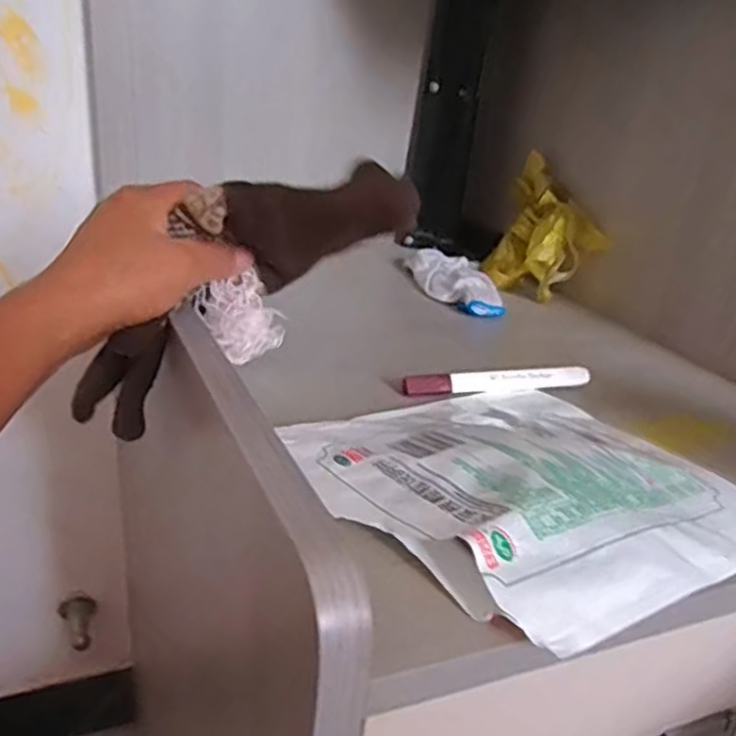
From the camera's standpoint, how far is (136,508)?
34.40 inches

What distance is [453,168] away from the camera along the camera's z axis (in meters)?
0.753

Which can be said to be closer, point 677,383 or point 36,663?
point 677,383

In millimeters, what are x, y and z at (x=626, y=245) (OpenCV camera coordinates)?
(219, -101, 616)

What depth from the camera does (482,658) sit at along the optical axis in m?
0.238

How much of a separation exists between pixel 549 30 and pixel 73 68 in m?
0.410

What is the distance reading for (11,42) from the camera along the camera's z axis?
2.045 ft

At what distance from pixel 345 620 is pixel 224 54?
1.932ft

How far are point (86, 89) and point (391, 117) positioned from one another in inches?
11.14

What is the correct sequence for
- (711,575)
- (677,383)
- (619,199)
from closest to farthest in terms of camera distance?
(711,575)
(677,383)
(619,199)

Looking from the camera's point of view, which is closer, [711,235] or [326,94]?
[711,235]

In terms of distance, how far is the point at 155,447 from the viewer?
2.834 feet

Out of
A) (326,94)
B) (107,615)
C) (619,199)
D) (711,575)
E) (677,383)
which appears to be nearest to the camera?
(711,575)

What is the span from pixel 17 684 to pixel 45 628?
90 millimetres

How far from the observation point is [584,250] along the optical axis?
2.127ft

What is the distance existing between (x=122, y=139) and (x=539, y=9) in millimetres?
385

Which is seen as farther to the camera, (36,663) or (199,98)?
(36,663)

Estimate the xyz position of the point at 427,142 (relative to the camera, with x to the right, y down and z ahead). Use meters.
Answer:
(0.061, -0.225, 0.759)

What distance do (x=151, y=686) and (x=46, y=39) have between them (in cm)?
73.6

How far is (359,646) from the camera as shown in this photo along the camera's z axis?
0.214 m

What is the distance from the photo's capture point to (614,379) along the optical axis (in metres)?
0.514

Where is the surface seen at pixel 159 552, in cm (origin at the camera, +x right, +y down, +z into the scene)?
(-26.0, 23.4, 88.0)

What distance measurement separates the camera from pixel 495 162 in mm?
723
